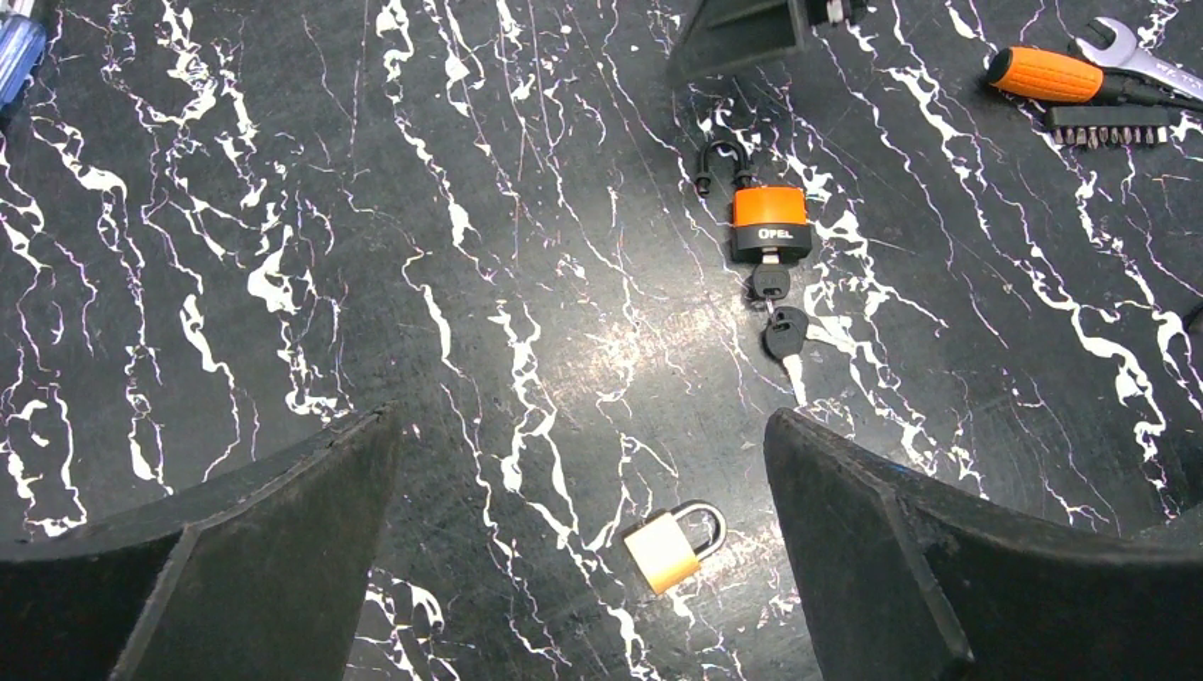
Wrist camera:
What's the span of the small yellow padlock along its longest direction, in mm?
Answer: 57 millimetres
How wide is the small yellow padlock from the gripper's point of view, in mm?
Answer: 37 millimetres
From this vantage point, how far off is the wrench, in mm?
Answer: 408 millimetres
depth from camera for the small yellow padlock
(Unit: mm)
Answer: 345 millimetres
